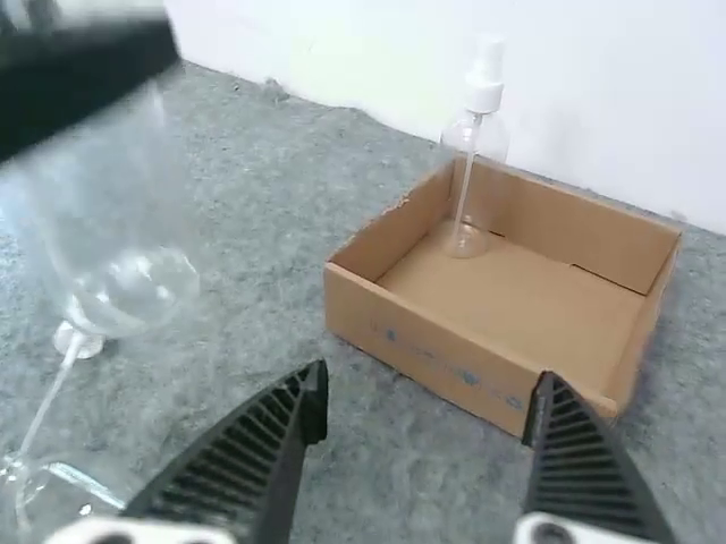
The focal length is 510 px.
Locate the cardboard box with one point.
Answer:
[454, 364]

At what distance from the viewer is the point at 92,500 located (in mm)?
268

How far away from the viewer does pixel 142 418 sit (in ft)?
1.018

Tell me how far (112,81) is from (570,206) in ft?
1.121

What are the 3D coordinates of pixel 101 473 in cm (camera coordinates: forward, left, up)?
(28.6, 15.2, -11.2)

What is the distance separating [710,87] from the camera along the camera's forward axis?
17.73 inches

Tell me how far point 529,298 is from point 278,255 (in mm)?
210

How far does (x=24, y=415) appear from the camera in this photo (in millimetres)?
304

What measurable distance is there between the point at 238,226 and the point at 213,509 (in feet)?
1.302

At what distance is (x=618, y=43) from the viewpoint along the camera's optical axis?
18.37 inches

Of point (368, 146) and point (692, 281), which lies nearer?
point (692, 281)

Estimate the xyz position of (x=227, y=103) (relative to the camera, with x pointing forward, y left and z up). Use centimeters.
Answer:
(63.6, 18.0, 21.0)

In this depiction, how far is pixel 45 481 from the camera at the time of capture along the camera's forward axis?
0.272m

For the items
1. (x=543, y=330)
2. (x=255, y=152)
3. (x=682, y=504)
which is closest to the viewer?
(x=682, y=504)

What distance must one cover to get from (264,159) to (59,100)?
1.345 feet

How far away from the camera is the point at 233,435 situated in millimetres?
98

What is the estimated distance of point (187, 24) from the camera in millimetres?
721

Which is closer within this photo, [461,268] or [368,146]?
[461,268]
